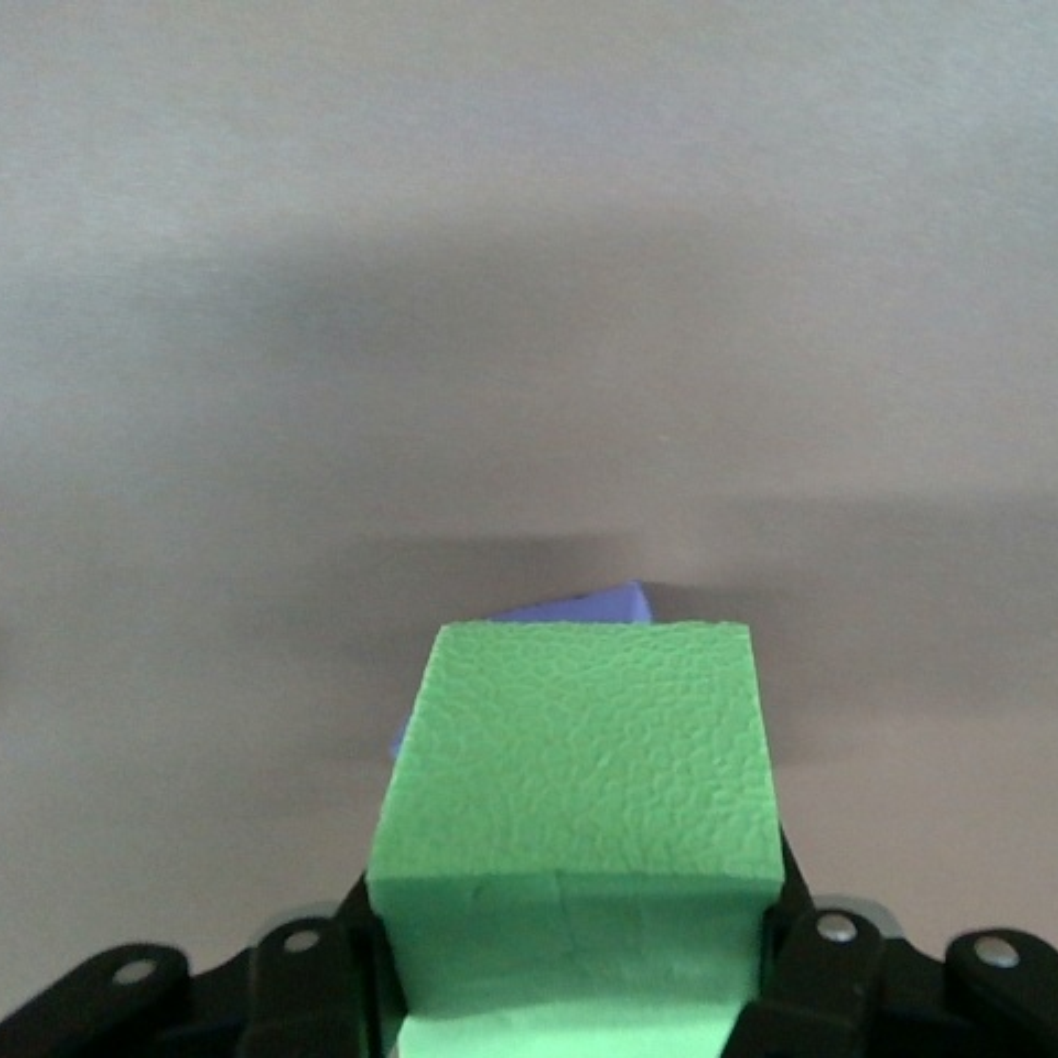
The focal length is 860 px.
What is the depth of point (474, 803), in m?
0.124
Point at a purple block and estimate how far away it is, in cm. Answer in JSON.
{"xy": [620, 605], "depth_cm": 24.7}
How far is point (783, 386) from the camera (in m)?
0.230
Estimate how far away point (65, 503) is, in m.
0.255
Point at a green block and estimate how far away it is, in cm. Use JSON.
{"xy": [576, 869], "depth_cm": 11.5}
